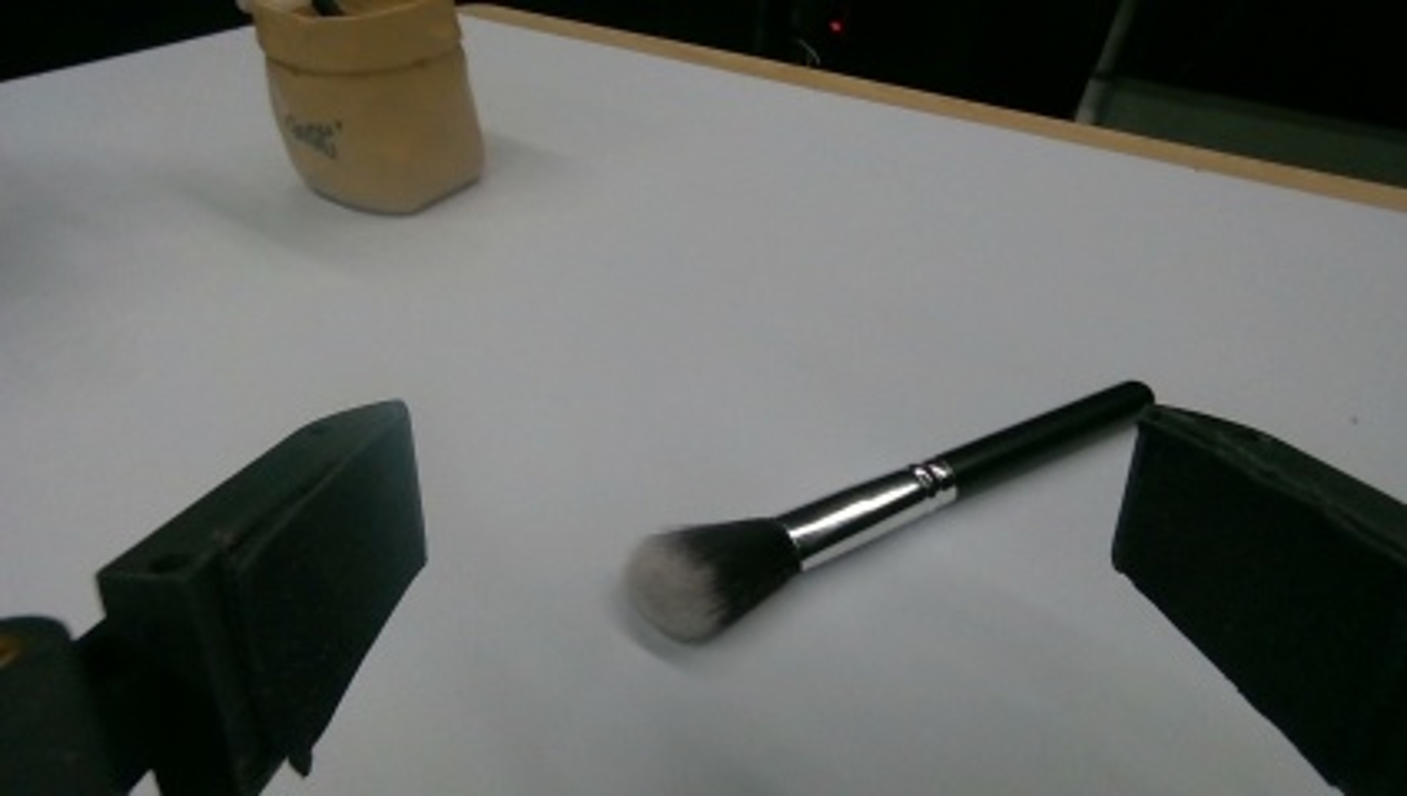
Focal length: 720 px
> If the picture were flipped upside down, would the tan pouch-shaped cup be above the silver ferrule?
no
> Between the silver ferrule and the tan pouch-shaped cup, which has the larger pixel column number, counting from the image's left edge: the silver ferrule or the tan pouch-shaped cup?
the silver ferrule
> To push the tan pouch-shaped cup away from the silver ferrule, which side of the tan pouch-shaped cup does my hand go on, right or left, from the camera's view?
right
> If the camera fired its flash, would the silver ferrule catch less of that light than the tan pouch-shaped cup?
no
